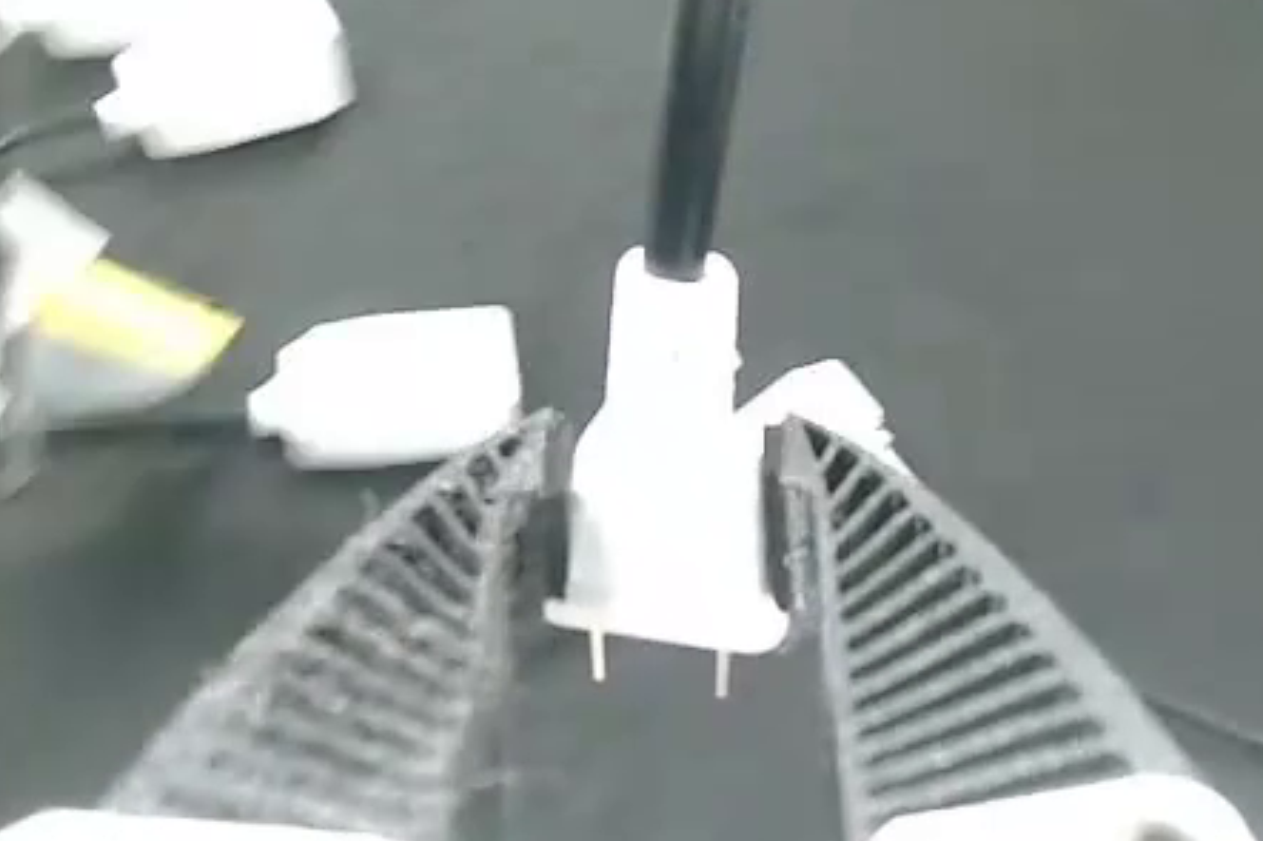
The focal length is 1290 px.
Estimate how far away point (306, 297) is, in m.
0.327
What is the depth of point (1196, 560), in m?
0.327
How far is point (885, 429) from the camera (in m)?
0.334
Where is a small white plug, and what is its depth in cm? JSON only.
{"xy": [374, 389], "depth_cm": 30.6}
